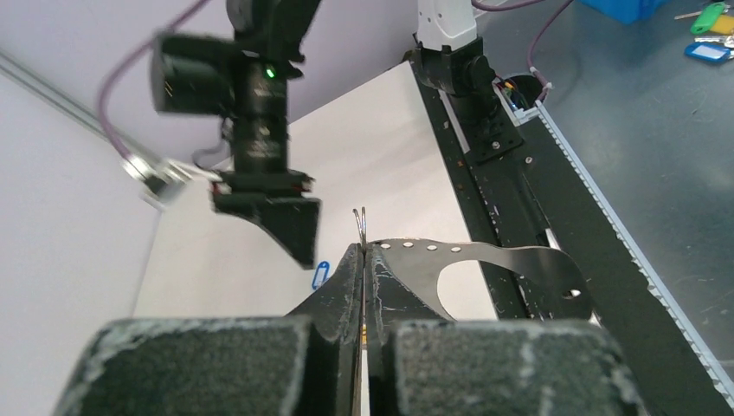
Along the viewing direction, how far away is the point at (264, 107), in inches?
about 13.4 in

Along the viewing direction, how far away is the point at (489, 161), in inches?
about 21.2 in

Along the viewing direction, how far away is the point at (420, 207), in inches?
about 22.1 in

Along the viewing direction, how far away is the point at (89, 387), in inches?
about 1.2 in

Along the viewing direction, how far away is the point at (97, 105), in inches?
about 32.8 in

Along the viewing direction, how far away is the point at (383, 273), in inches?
about 4.3 in

